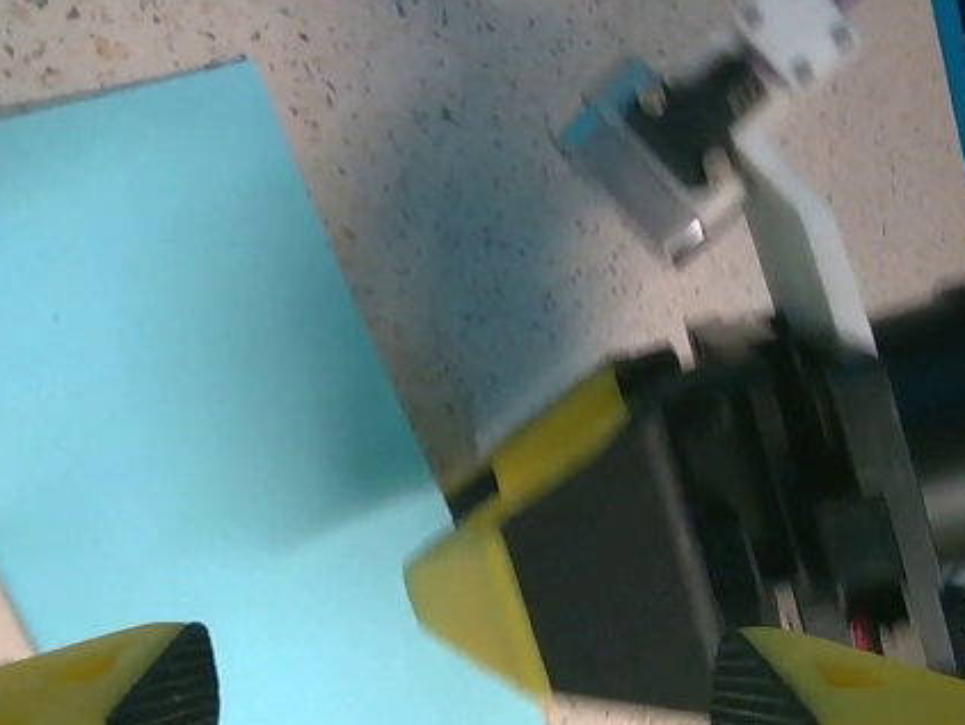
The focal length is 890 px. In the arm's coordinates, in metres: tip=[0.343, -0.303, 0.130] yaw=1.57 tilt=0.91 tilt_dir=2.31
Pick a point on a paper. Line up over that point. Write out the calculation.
Paper: at (131, 437)
Going straight down, the gripper lands at: (65, 548)
Gap right in the picture ≈ 0.013 m
Gap up in the picture ≈ 0.023 m
Picture right, in the arm's axes = (cos(yaw), sin(yaw)) = (cos(1.57), sin(1.57)) = (0.001, 1.000)
Picture up, in the arm's axes = (-sin(yaw), cos(yaw)) = (-1.000, 0.001)
Move = gap right × picture right + gap up × picture up = 0.013 × (0.001, 1.000) + 0.023 × (-1.000, 0.001) = (-0.023, 0.013) m
Target = tip + move = (0.343, -0.303) + (-0.023, 0.013) = (0.320, -0.290) m
Distance to move = √((-0.023)² + 0.013²) = 0.026 m
Lined up before the move (within 0.02 m)? 0.026 ≥ 0.02, so no
